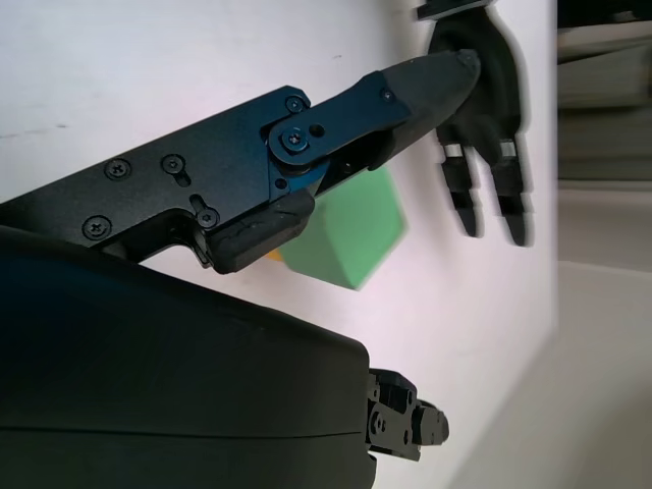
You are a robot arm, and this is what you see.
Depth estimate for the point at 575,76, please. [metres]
2.177 metres

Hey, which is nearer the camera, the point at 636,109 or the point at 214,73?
the point at 214,73

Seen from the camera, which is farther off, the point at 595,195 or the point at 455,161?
the point at 595,195

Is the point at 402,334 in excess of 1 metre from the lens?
no

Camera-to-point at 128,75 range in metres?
0.237 metres

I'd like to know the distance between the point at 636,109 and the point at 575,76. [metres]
0.358 metres

